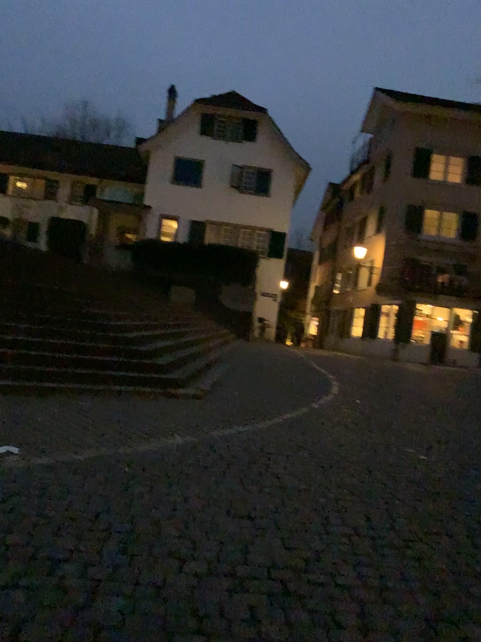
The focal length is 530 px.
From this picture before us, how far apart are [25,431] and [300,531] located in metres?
2.80

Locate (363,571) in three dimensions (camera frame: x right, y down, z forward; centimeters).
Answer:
(65, 136, 281)

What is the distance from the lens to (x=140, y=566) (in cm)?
260

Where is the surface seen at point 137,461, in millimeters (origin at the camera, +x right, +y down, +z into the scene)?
(-839, 1214, 4387)

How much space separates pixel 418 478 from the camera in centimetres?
465

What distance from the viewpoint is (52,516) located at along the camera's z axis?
3.07 meters

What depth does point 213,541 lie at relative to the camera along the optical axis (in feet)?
9.76

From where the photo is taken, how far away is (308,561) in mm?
2865

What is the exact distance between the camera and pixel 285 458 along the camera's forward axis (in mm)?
4902

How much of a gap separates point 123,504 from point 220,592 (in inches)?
45.7

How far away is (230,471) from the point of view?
4.38 metres

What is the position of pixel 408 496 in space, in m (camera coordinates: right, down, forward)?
(1.32, 1.43, 4.17)

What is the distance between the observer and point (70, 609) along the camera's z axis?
2.17 metres

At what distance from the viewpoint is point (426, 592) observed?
2.67 metres
